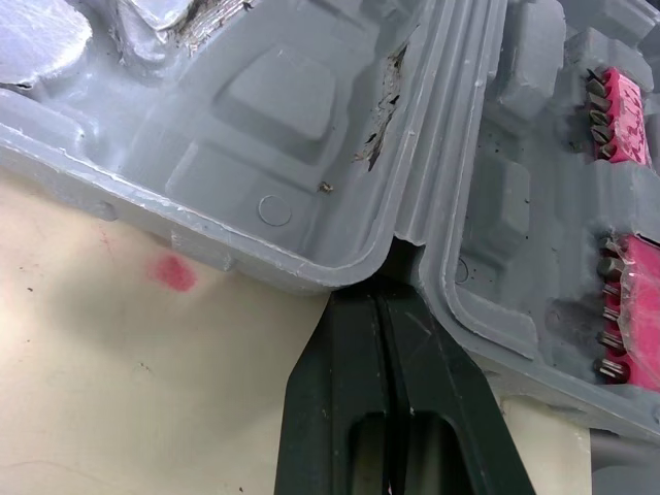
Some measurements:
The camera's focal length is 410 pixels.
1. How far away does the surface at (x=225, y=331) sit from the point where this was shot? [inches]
3.8 in
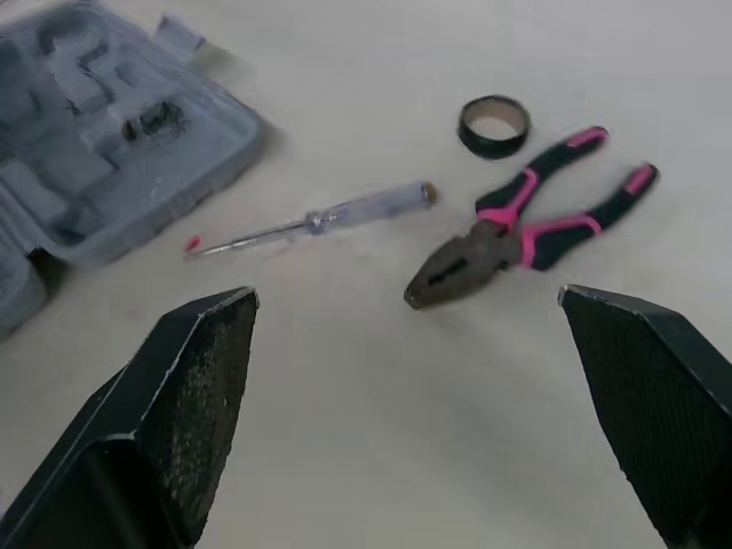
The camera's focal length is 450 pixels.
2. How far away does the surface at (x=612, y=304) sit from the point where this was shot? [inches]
3.2 in
